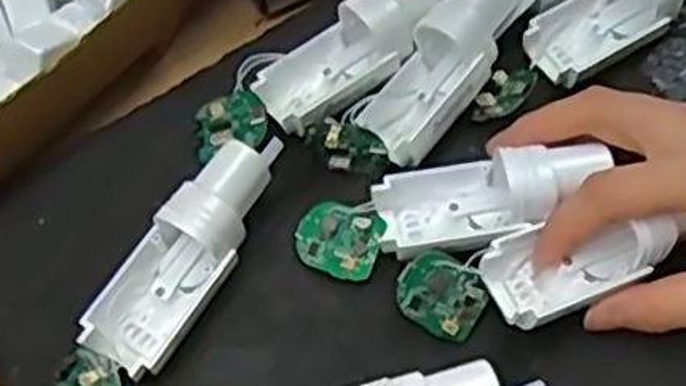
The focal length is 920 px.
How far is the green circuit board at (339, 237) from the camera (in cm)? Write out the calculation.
Edge pixels: (293, 237), (383, 237)
Actual size ≈ 3.6 cm
Apparent size = 383 - 293 = 90 px
Distance from the camera = focal length · actual size / apparent size = 920 · 3.6 / 90 = 36.8 cm
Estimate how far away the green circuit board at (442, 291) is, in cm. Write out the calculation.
Edge pixels: (400, 272), (480, 318)
Actual size ≈ 3.6 cm
Apparent size = √((480 - 400)² + (318 - 272)²) = 92 px
Distance from the camera = focal length · actual size / apparent size = 920 · 3.6 / 92 = 36.0 cm
